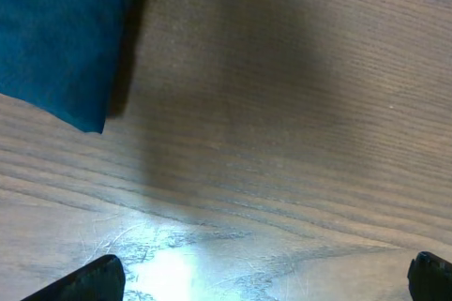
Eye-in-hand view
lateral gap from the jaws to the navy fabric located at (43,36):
9.4 cm to the left.
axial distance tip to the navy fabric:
6.6 cm.
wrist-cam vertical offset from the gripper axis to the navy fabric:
6.4 cm up.
